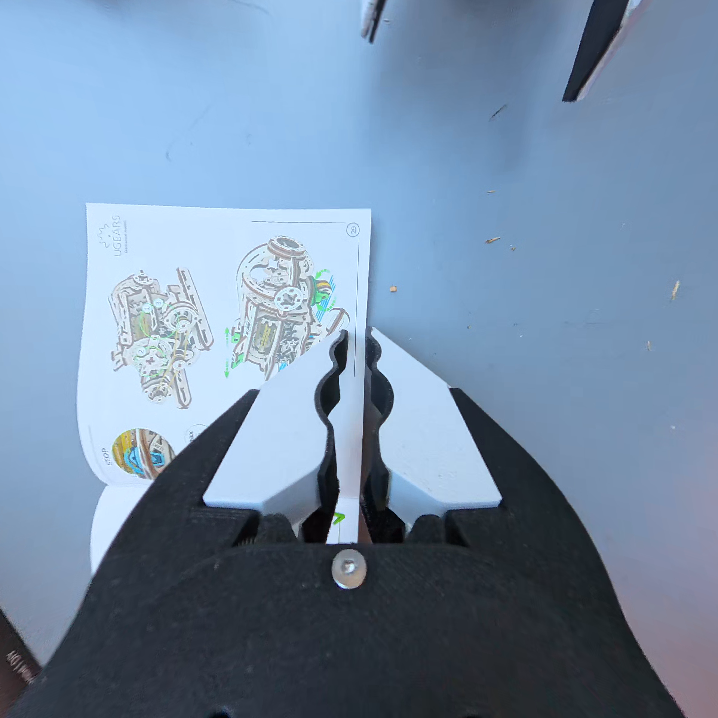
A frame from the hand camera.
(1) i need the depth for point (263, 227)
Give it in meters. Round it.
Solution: 0.15 m
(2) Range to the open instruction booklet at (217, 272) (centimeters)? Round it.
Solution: 15 cm
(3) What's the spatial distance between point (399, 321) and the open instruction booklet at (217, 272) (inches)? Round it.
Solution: 4 in
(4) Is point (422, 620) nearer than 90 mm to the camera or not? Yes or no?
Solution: yes
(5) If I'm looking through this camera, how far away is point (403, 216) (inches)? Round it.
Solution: 6 in
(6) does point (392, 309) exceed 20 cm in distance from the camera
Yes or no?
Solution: no
